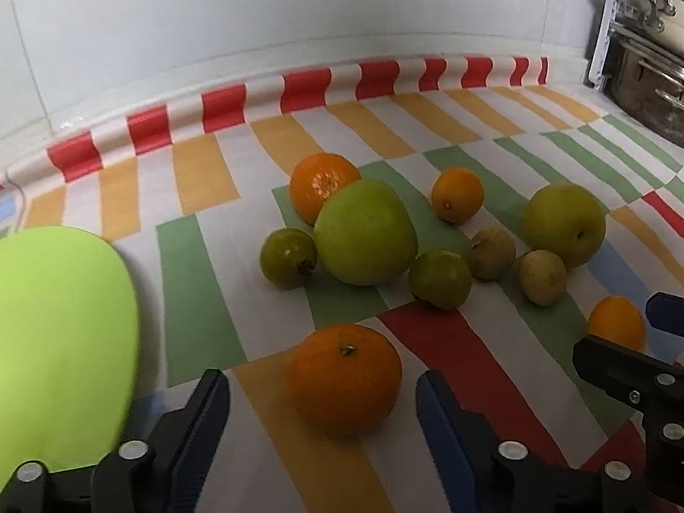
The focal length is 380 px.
The real width of the tangerine seen at x=345, y=371 is roughly 4.0 centimetres.
Along the camera's viewing axis, the green plate is 15.0 centimetres out.
The camera sees the tangerine seen at x=345, y=371 at a depth of 12.2 centimetres.
